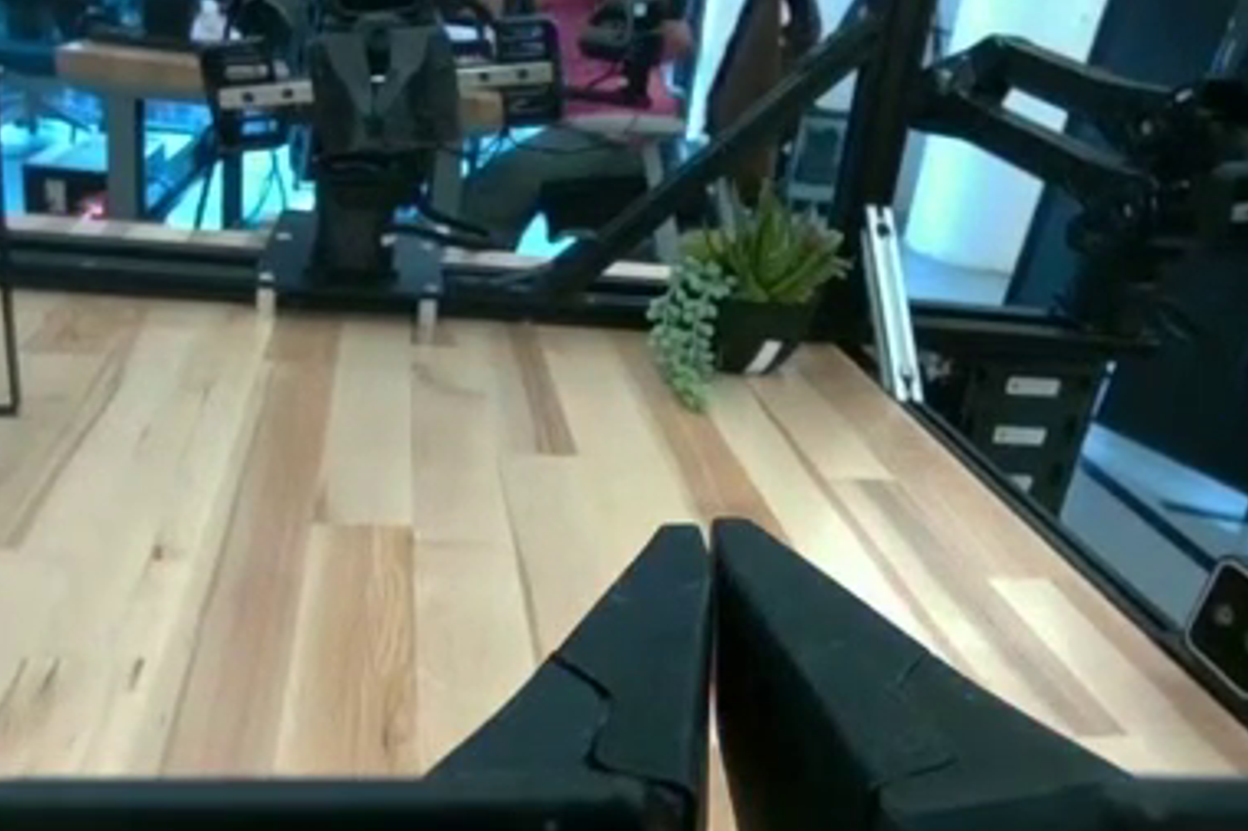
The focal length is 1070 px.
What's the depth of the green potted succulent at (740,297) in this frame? 69.3 cm
